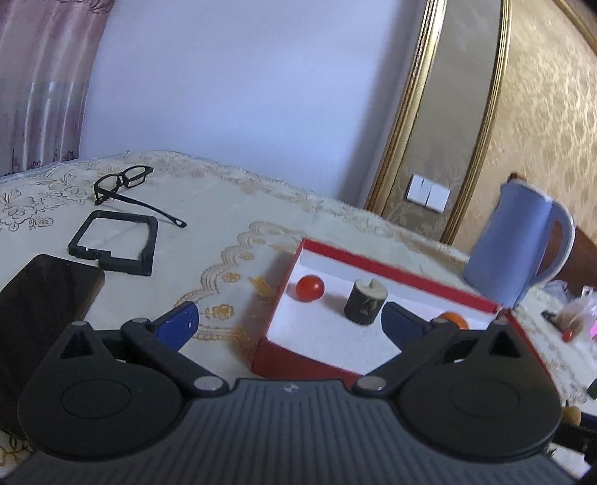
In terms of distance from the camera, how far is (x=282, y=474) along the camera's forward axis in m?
0.035

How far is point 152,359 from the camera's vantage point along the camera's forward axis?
0.232 ft

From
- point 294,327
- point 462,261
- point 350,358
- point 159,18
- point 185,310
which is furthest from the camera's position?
point 159,18

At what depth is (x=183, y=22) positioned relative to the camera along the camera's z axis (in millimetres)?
761

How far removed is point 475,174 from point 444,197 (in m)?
0.169

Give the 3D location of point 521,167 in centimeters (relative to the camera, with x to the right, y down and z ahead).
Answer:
(105.7, -31.2, 91.2)

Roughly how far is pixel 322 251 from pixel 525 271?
0.410 m

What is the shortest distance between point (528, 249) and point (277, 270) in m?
0.458

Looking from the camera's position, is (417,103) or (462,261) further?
(417,103)

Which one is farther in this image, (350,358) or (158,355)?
(350,358)

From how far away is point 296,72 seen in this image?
856 mm

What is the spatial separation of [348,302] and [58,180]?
472mm

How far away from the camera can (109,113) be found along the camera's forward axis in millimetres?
878

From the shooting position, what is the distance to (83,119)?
2.869ft

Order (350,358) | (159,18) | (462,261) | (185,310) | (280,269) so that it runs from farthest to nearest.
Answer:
1. (159,18)
2. (462,261)
3. (280,269)
4. (350,358)
5. (185,310)

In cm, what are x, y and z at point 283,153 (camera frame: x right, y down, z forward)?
(-2.6, -29.4, 96.3)

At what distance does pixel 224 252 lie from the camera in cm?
30.9

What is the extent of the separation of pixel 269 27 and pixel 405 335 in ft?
3.446

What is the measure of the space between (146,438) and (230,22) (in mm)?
1116

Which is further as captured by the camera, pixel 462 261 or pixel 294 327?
pixel 462 261

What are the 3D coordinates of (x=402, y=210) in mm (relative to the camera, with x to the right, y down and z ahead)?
(403, -93, 942)

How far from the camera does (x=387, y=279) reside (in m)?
0.325

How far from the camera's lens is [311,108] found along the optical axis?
35.65 inches
